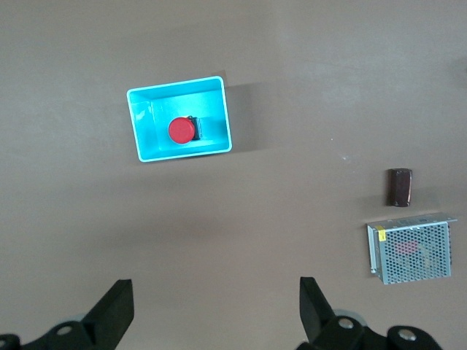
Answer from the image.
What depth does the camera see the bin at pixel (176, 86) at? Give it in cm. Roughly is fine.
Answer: Estimated at 42 centimeters.
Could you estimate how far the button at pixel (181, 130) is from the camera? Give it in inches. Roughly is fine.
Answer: Roughly 17 inches.
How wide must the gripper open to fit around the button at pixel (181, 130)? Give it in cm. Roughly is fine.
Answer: Around 4 centimeters, I'd say.
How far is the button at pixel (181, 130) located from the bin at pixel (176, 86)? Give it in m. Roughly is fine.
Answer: approx 0.07 meters
